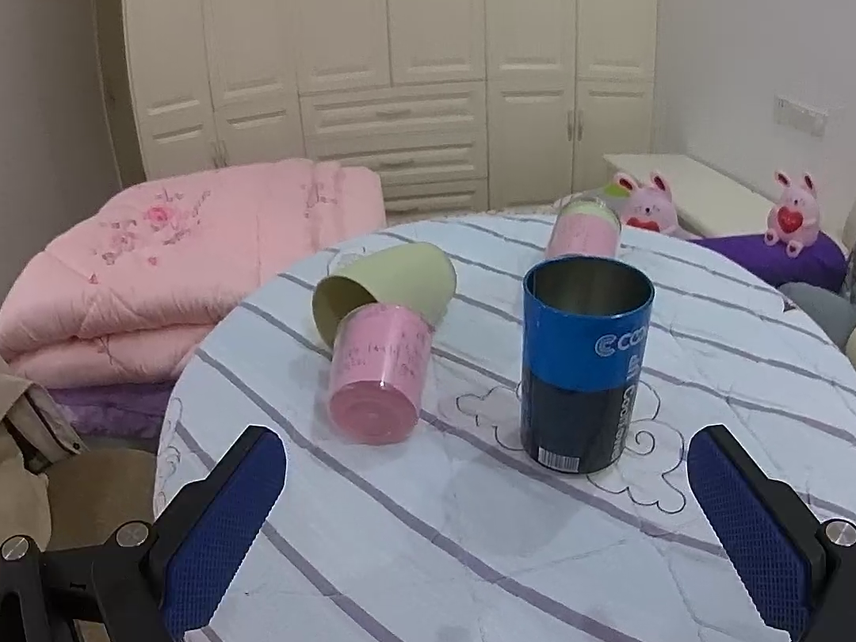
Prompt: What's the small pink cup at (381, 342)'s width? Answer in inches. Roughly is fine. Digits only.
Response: 2

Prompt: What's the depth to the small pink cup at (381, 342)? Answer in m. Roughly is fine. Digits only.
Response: 0.29

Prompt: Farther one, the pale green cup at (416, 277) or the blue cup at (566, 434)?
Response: pale green cup

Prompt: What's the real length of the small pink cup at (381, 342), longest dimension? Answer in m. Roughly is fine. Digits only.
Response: 0.09

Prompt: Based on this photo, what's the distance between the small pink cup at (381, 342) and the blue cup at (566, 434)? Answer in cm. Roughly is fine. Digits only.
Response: 12

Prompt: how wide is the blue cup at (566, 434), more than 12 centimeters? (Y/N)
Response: N.

